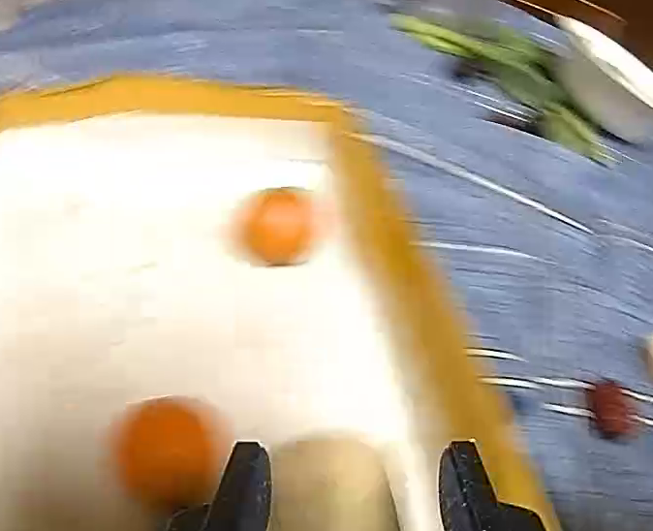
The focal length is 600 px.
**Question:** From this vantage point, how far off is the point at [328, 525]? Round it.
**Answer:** 13 centimeters.

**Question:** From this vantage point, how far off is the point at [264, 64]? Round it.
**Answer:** 39 centimeters.

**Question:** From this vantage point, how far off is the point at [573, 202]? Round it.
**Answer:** 37 centimeters.

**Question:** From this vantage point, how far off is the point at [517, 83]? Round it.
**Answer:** 48 centimeters.

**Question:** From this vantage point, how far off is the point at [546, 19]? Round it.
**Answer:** 110 centimeters.

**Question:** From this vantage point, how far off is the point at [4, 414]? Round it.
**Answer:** 18 centimeters.

